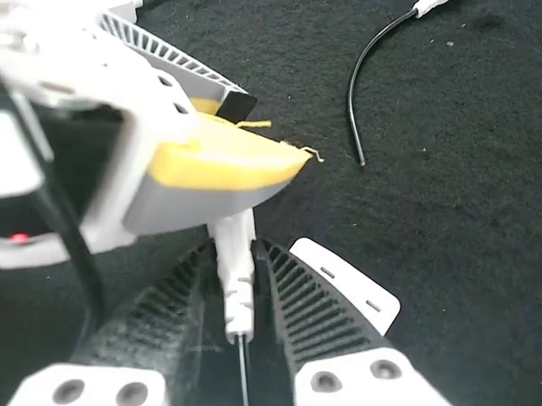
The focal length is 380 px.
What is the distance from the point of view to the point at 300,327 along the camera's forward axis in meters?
0.09

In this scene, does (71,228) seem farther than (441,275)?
No

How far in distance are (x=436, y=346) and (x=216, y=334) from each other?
92 millimetres

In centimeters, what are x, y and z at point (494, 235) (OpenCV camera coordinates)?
(10.8, 1.8, 18.3)

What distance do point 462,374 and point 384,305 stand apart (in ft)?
0.16

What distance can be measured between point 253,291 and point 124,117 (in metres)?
0.07

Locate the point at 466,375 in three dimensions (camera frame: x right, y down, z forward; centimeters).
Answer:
(8.1, 7.3, 15.7)

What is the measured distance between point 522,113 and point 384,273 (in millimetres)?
127

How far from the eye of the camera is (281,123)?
0.21 m

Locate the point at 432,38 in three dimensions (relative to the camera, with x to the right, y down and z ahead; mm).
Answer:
(101, -97, 236)

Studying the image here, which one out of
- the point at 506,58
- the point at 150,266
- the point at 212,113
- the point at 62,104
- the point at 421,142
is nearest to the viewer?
the point at 62,104

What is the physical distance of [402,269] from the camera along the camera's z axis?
0.17 metres

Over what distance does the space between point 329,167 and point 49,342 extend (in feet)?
0.48

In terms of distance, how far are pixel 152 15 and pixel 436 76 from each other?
172 millimetres

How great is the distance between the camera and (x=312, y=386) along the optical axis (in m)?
0.07

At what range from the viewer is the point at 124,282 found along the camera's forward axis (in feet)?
0.56

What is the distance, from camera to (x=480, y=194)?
0.19 meters

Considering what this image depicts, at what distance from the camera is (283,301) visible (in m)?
0.10

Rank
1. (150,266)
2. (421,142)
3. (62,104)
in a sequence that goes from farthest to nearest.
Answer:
(421,142) > (150,266) > (62,104)

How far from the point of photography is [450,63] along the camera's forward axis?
228mm

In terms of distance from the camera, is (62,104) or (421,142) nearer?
(62,104)

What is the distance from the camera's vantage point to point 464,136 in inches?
8.13

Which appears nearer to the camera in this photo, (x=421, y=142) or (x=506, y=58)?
(x=421, y=142)
